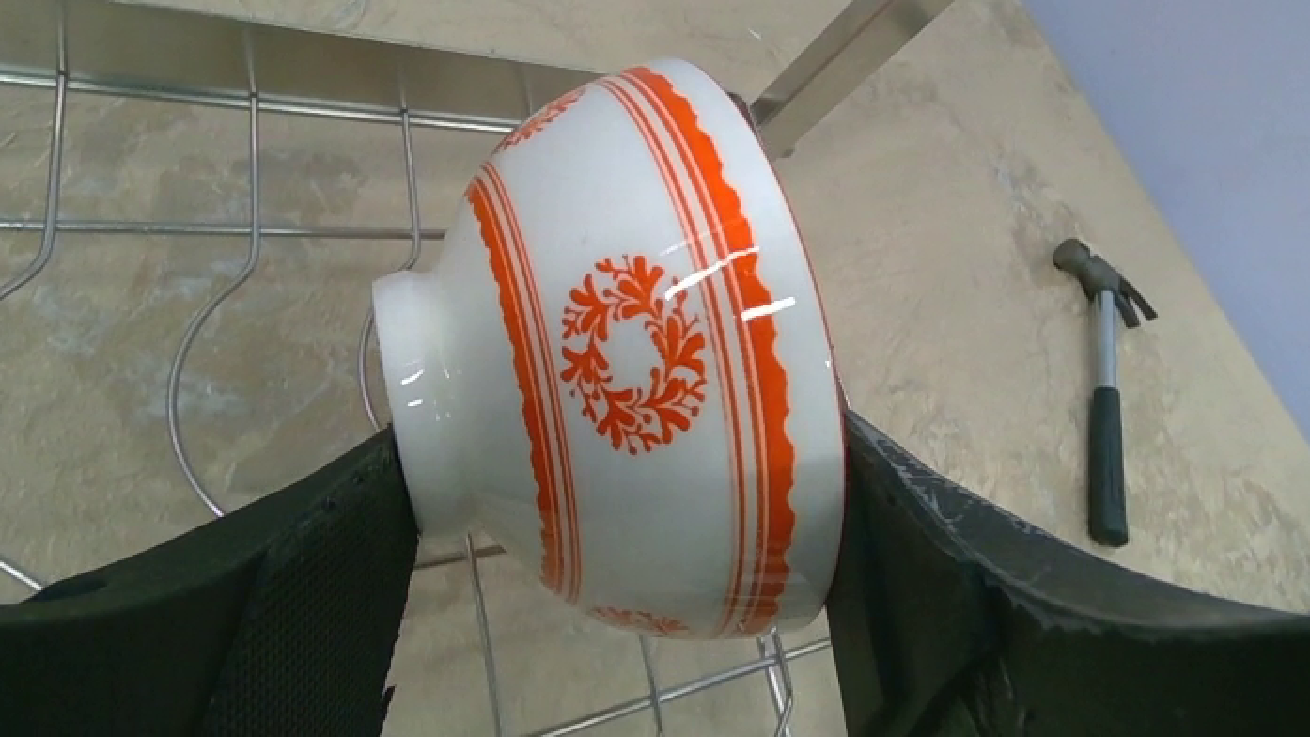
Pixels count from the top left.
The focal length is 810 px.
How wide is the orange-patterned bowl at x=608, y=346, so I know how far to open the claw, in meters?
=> Best guess: 0.066 meters.
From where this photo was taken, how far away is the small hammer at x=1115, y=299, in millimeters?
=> Roughly 452 millimeters.
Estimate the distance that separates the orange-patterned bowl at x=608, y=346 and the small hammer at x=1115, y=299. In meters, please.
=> The distance is about 0.427 meters.
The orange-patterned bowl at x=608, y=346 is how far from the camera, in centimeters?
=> Estimated at 10.9 centimeters.
